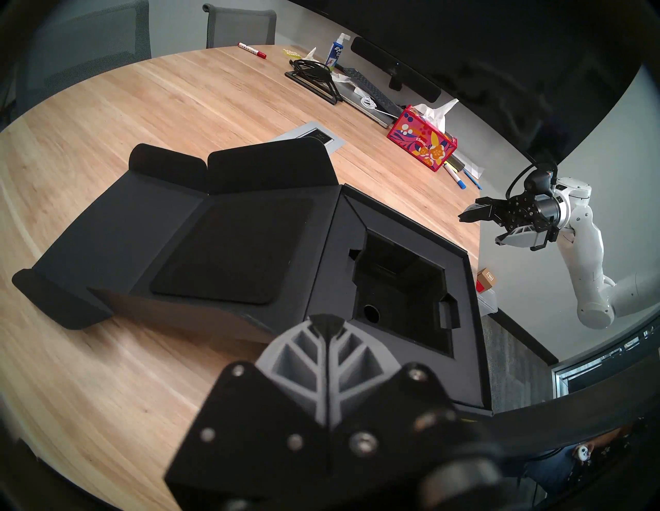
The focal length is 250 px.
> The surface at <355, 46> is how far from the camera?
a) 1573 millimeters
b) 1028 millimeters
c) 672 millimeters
b
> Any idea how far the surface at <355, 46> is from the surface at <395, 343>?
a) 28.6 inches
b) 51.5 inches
b
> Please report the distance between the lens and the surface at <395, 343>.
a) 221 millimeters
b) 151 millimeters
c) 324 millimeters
a
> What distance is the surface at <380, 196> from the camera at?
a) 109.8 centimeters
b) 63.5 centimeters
b
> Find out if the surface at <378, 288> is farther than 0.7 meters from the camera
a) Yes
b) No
b
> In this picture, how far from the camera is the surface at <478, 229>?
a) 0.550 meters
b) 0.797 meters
b
